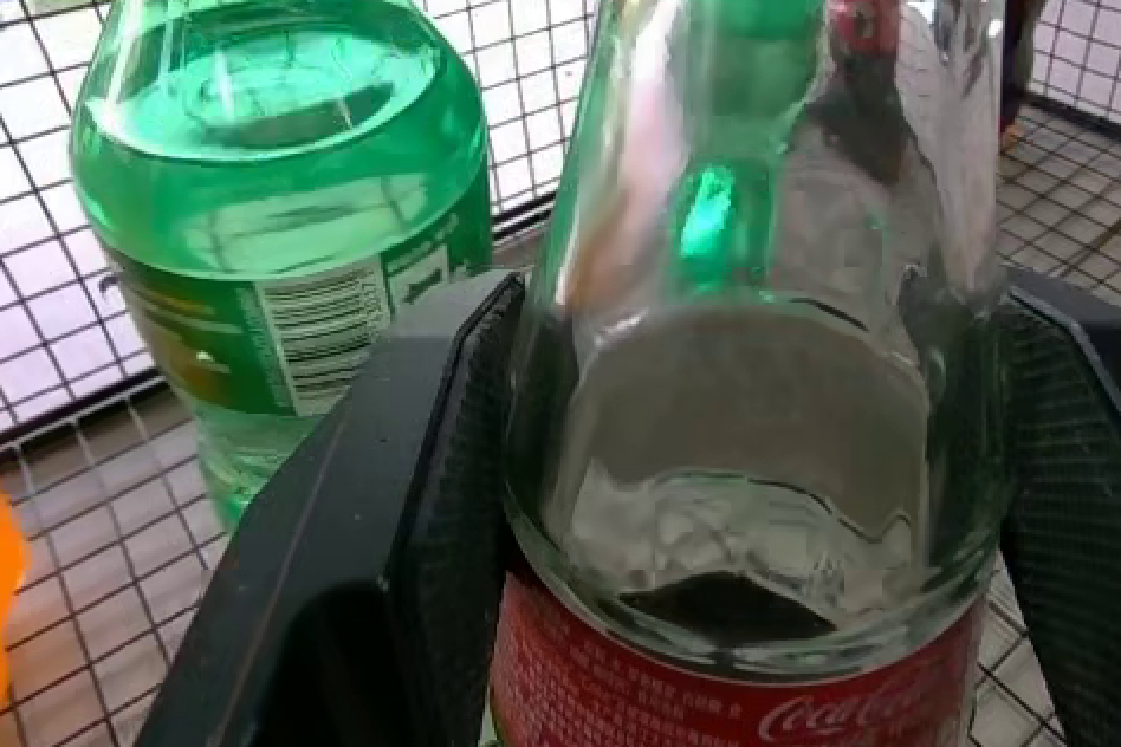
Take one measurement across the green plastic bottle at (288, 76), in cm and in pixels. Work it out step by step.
Real size ≈ 5.4 cm
Edges: (75, 174), (423, 15)
Apparent size = √((423 - 75)² + (174 - 15)²) = 383 px
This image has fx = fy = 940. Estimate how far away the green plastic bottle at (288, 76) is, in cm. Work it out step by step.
Depth = focal length · real size / apparent size = 940 · 5.4 / 383 = 13.3 cm
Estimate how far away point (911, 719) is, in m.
0.076
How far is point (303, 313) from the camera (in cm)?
13.0
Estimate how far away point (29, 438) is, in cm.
22.8
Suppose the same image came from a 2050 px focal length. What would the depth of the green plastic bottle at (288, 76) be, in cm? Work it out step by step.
Depth = focal length · real size / apparent size = 2050 · 5.4 / 383 = 28.9 cm
